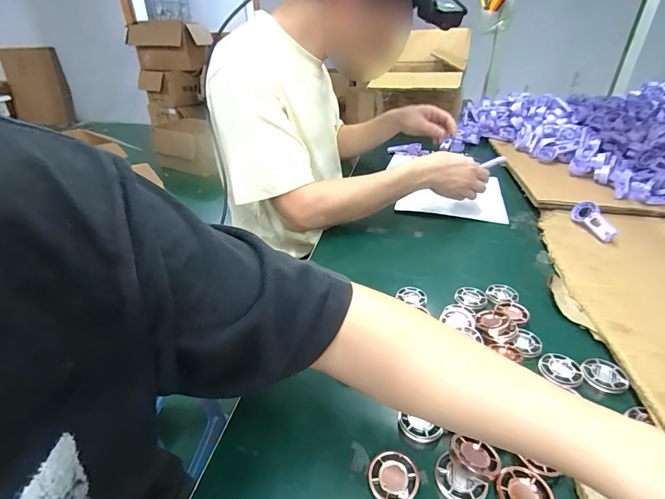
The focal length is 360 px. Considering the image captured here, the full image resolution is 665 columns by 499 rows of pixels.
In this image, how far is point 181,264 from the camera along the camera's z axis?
0.736 feet

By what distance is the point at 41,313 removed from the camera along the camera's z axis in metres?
0.189

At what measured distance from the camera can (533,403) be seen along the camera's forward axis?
0.235 m

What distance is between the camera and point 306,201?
606 mm

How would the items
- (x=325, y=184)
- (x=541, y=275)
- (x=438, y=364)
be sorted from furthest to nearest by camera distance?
(x=325, y=184)
(x=541, y=275)
(x=438, y=364)

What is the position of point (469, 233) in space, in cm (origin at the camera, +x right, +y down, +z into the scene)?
(25.3, -2.9, 66.3)

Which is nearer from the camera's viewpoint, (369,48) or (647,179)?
(647,179)

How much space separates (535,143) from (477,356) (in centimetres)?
88.0

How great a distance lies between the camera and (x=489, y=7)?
1.245 meters

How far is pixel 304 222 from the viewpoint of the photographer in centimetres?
62.5

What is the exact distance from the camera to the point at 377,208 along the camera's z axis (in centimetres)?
63.6

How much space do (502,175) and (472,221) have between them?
250 mm

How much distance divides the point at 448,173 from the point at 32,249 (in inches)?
23.41

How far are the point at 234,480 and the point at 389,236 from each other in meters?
0.447

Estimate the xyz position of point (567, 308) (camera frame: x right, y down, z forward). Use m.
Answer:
(0.296, 0.074, 0.452)

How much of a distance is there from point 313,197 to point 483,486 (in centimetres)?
44.9

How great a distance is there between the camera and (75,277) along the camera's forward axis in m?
0.186

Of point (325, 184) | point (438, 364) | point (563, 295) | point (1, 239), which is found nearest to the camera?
point (1, 239)

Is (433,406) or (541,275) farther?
(541,275)

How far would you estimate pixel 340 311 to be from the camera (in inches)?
10.86

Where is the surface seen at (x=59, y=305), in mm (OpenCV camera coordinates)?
(-147, 30, 193)

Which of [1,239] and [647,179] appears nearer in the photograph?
[1,239]

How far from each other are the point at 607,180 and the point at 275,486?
2.703 ft
